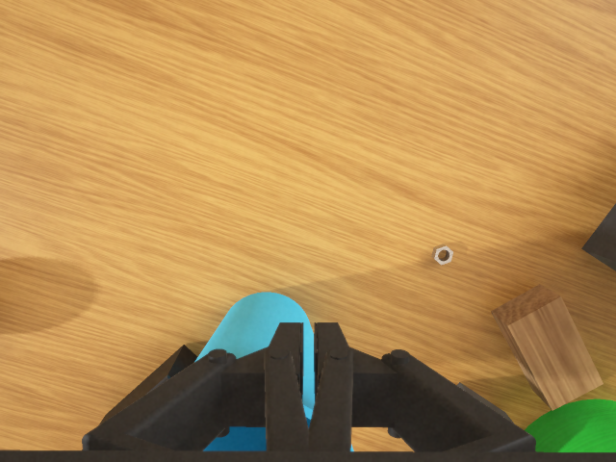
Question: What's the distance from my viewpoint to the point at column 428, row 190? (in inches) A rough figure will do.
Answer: 9 inches

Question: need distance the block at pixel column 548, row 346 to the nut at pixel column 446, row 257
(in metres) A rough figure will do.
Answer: 0.07 metres

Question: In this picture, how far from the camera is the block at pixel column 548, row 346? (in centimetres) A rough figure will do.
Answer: 22 centimetres

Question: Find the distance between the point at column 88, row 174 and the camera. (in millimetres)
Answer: 213 millimetres

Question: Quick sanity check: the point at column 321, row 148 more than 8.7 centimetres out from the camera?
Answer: yes

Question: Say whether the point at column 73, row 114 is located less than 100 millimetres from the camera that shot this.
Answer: no

